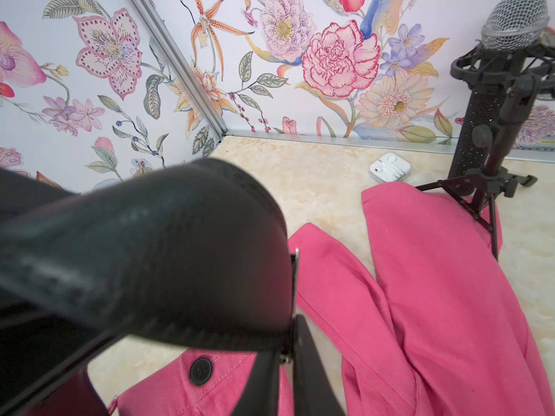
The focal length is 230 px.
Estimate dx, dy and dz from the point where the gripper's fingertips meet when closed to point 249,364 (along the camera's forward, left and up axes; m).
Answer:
(0.218, 0.040, -0.144)

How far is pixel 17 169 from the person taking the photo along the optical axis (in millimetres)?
458

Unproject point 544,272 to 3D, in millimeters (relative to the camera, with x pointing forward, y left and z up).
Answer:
(270, -321, -73)

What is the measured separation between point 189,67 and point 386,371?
29.71 inches

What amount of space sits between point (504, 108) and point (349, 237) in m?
0.242

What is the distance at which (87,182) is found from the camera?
552 mm

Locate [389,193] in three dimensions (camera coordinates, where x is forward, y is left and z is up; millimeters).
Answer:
(366, -180, 22)

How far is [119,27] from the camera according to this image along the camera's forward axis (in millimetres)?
530

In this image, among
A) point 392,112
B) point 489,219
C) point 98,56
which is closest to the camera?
point 489,219

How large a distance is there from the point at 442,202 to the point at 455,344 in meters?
0.164

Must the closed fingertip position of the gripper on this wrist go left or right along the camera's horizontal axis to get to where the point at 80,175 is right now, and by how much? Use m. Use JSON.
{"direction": "left", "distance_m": 0.446}

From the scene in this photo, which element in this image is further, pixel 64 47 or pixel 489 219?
pixel 64 47

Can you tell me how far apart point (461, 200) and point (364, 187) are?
0.488 ft

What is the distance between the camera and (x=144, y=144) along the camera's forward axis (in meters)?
0.630

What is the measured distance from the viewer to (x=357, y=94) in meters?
0.449

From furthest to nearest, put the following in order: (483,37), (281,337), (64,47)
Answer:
(64,47), (483,37), (281,337)

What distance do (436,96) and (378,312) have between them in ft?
1.126

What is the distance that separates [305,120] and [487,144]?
399mm

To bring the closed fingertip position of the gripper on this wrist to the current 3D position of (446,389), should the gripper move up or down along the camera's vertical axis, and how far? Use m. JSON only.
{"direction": "down", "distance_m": 0.122}

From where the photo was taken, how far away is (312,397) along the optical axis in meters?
0.062

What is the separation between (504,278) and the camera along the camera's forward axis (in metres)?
0.249

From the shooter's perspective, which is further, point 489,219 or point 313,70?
point 313,70

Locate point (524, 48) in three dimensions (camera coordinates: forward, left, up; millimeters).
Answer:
(219, -250, 149)

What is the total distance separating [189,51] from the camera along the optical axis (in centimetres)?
60.5

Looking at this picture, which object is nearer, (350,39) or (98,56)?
(350,39)

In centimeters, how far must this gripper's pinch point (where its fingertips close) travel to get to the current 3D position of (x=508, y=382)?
26.1

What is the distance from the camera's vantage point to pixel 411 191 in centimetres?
34.6
